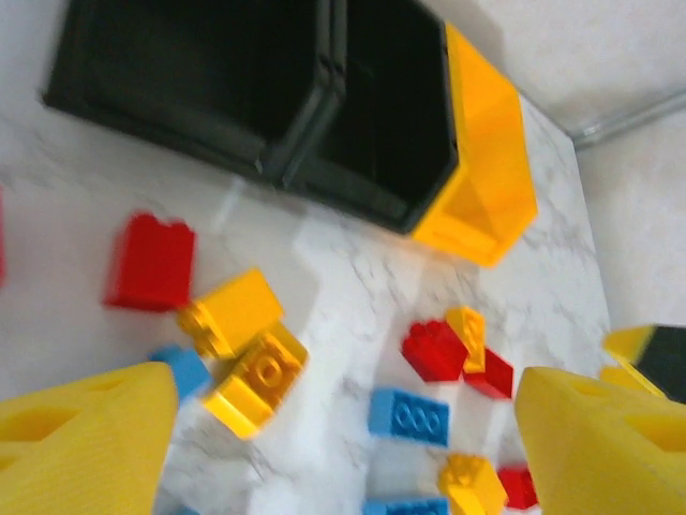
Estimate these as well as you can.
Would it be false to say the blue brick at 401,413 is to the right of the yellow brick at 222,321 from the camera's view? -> no
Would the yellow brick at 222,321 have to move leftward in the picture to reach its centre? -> no
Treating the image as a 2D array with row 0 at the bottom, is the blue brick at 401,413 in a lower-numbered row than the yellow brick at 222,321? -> yes
